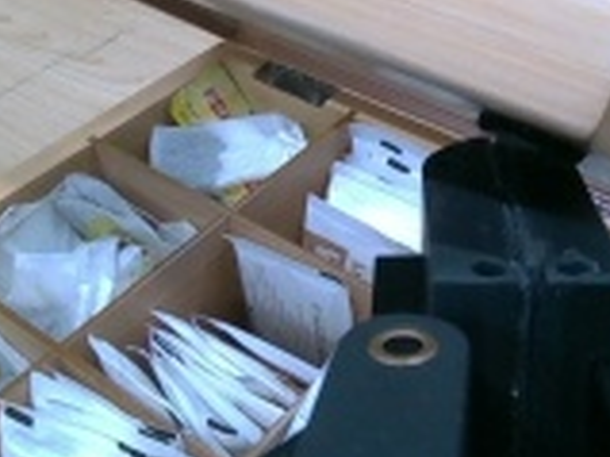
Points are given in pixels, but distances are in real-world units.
Input: Based on this photo, what's the distance between the spot at (178, 274) and the spot at (604, 32)?
Output: I'd say 221 millimetres.
Input: Which is farther from the spot the photo was taken from, the spot at (450, 28) or the spot at (278, 389)?
Output: The spot at (278, 389) is farther.
Input: What's the depth to the spot at (82, 351)?
Output: 255 millimetres from the camera.
Input: Give me the range from the camera to the spot at (47, 270).
Output: The depth is 291 millimetres.
Input: How far is the spot at (101, 1) from where the picture was taken?
Output: It's roughly 550 millimetres from the lens.
Input: I want to know how far the spot at (450, 28) is from the spot at (101, 1).
Output: Around 514 millimetres.
Input: What distance is the spot at (604, 32) from the camera at?
Output: The spot at (604, 32) sits about 68 millimetres away.
